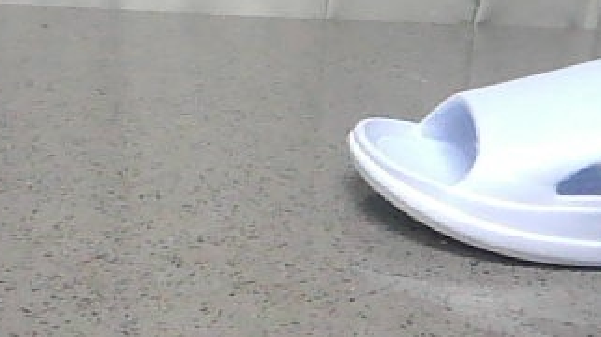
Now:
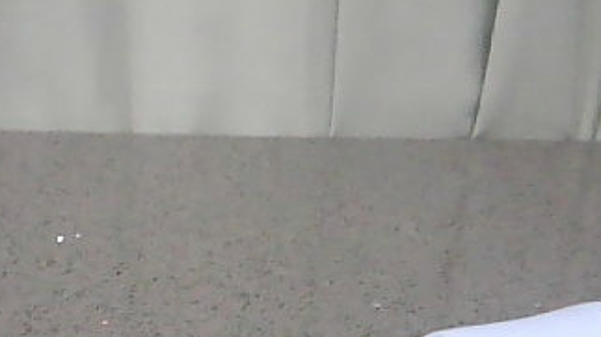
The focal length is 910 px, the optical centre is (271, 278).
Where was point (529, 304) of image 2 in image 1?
hidden
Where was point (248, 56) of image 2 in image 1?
out of view
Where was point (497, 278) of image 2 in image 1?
hidden
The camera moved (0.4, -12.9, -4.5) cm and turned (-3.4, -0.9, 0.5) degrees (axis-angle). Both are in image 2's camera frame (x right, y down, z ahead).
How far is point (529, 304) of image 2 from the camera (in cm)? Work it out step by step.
Match in image 1: hidden, so can't triangulate
Depth ~ 53.6 cm
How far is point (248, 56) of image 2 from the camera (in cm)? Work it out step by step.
Match in image 1: out of view, so can't triangulate
Depth ~ 72.0 cm
